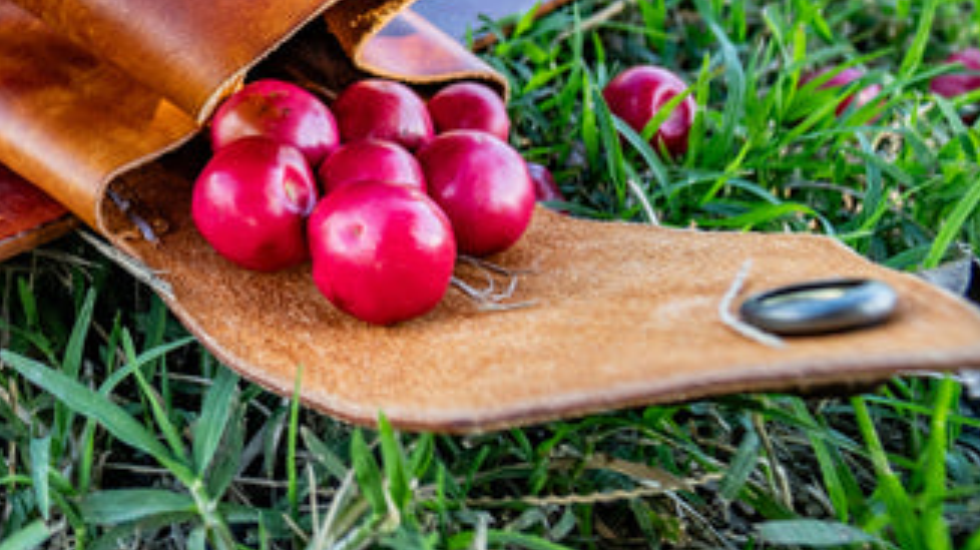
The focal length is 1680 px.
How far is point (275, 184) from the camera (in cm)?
24.1
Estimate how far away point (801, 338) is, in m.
0.203
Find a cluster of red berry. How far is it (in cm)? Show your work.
Location: (365, 187)
Endpoints: (196, 184), (551, 193)
Size in the image = sqrt((551 - 196)^2 + (193 - 184)^2) = 355 px
Actual size: about 5.2 cm
Distance from the camera = focal length * actual size / size in the image = 1680 * 5.2 / 355 = 24.6 cm
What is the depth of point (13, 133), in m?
0.263
